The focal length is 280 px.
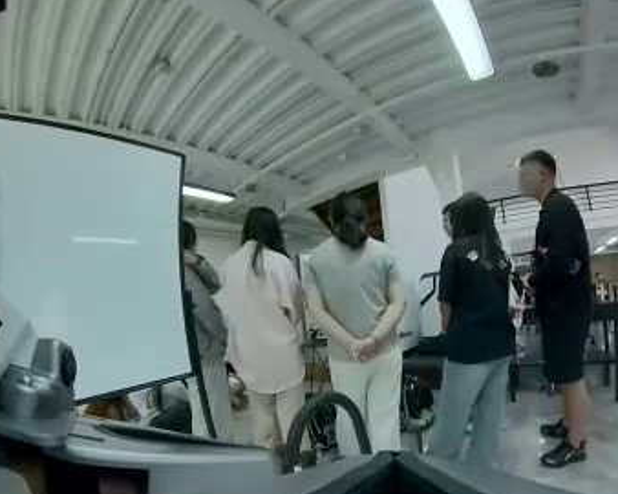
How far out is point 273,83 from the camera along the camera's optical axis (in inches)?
90.04

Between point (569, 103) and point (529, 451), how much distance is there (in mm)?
3081

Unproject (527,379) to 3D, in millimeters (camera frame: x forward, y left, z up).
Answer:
(1860, -2052, -1213)

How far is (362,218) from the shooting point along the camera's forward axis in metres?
1.25

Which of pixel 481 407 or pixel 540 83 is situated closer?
pixel 481 407

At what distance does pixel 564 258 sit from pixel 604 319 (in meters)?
1.17

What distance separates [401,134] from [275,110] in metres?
1.25

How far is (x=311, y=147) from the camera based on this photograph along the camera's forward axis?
3.25 m

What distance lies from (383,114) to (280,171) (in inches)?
63.18

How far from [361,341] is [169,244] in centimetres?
83.8

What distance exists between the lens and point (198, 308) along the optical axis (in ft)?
4.54

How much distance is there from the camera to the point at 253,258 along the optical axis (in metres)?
1.31

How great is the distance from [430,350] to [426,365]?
39.1 centimetres

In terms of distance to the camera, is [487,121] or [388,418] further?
[487,121]

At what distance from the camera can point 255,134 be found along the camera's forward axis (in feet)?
9.70

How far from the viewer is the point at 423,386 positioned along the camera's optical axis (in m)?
1.75

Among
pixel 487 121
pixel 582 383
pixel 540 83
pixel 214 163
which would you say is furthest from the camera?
pixel 214 163

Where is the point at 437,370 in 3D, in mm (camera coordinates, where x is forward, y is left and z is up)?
(2484, -1328, -1291)

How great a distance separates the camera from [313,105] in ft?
8.37

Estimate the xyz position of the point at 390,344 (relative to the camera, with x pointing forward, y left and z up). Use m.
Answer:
(1.092, -0.337, -0.415)

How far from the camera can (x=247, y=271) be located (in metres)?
1.30

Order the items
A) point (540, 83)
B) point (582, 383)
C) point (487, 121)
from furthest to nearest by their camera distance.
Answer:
point (487, 121) > point (540, 83) > point (582, 383)
